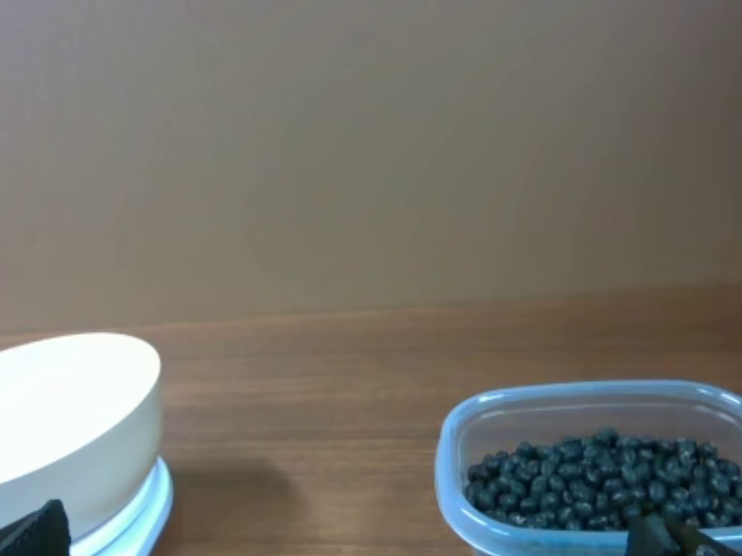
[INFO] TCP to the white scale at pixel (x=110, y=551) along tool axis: 17.1 centimetres
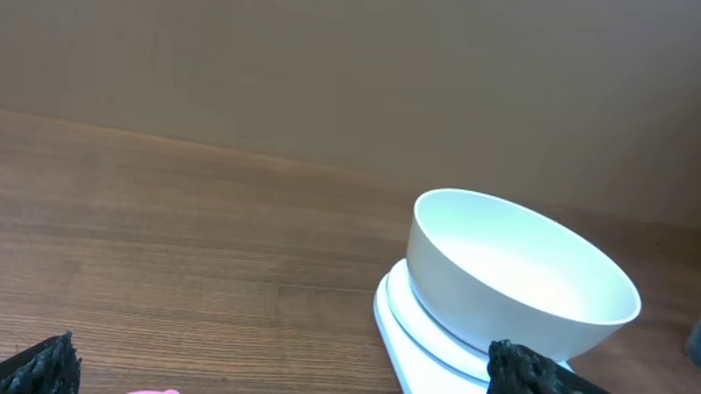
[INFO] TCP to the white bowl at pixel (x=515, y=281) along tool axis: 25.4 centimetres
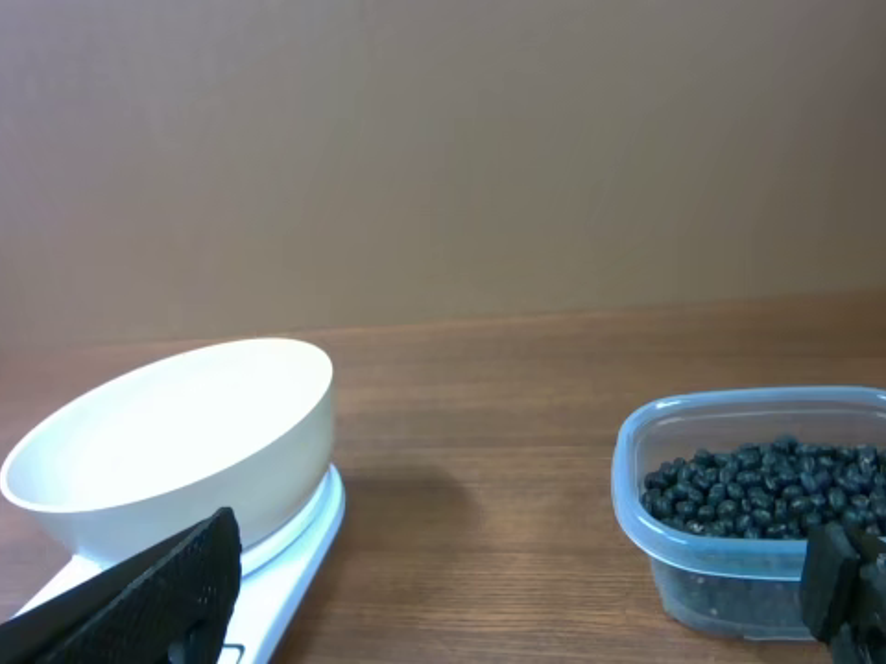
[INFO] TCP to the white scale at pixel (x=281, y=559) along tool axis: 17.2 centimetres
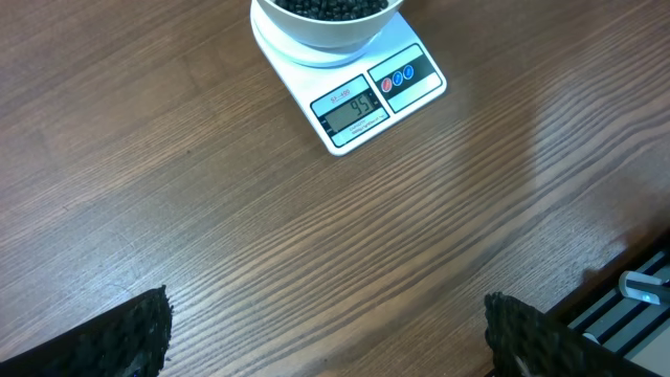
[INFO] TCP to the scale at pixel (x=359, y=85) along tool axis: 29.5 centimetres
